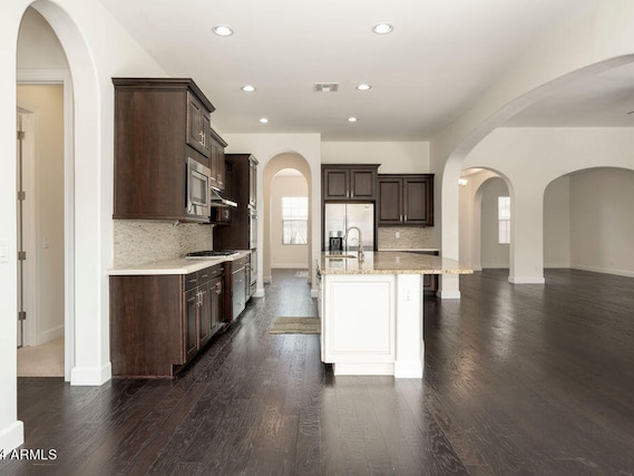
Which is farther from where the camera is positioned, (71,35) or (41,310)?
(41,310)

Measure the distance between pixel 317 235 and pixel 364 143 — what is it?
86.8 inches

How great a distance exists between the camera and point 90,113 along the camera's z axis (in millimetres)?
3285

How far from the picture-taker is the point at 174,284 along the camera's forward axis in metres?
3.42

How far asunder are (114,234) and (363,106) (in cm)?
392

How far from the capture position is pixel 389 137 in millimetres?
8090

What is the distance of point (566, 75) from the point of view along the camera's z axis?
3656 millimetres

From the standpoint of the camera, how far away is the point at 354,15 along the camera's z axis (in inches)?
138

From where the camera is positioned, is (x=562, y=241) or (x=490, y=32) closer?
(x=490, y=32)

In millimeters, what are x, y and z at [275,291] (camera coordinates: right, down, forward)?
(-808, 1055, 8456)

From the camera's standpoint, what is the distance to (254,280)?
292 inches

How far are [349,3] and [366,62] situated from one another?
122 centimetres

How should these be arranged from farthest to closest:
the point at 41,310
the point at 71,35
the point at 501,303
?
1. the point at 501,303
2. the point at 41,310
3. the point at 71,35

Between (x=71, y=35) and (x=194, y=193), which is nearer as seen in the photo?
(x=71, y=35)

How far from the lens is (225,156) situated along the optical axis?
671 cm

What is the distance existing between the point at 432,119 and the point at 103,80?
4954 millimetres

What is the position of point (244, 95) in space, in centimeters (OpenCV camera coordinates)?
(-95, -187, 563)

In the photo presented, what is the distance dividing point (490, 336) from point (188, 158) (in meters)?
3.65

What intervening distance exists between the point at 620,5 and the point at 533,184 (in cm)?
610

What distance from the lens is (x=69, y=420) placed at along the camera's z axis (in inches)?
105

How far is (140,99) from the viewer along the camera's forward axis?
3.55m

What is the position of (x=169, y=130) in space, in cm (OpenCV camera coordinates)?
(-121, -88, 355)

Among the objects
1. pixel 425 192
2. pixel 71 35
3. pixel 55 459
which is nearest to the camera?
pixel 55 459
